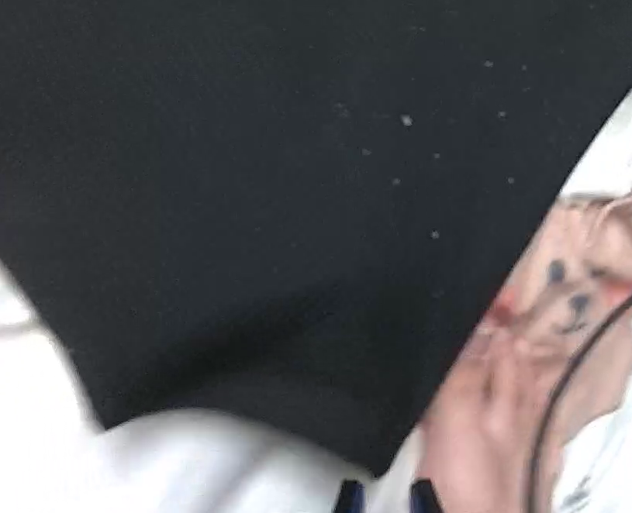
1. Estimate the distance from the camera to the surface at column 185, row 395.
17 cm
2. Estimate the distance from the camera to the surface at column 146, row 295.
16 cm
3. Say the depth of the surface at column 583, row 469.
29 cm
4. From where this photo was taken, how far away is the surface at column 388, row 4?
21 cm
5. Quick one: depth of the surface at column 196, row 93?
17 cm
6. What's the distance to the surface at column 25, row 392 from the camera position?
15 cm
